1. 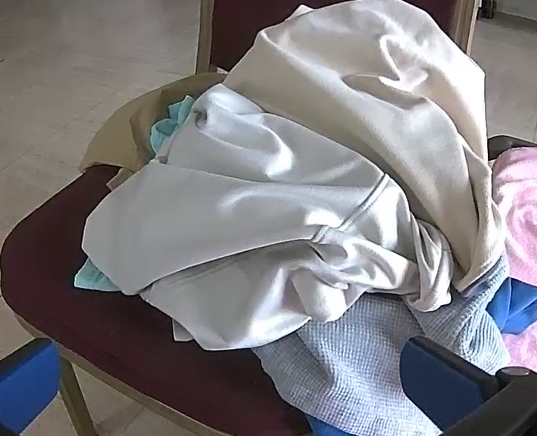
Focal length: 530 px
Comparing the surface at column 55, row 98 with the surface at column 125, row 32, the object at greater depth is the surface at column 125, row 32.
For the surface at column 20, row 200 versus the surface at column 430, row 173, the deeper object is the surface at column 20, row 200.
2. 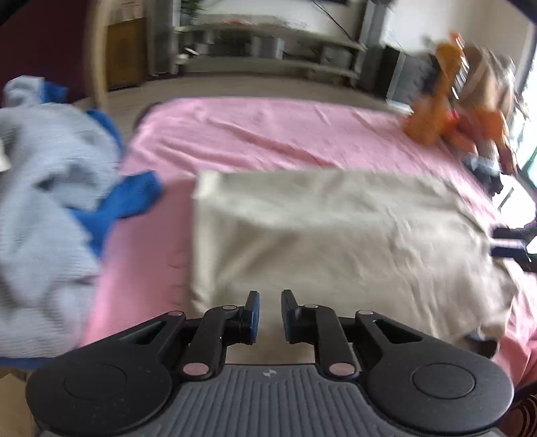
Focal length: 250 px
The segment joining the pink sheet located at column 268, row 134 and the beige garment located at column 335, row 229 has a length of 0.23m.
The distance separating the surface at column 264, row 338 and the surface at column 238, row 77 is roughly 2.24m.
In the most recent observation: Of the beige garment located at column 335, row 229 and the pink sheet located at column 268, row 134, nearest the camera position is the beige garment.
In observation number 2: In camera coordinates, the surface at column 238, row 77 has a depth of 1.85m.
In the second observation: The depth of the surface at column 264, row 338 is 0.17m.
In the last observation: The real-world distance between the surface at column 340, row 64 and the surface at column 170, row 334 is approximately 2.55m.
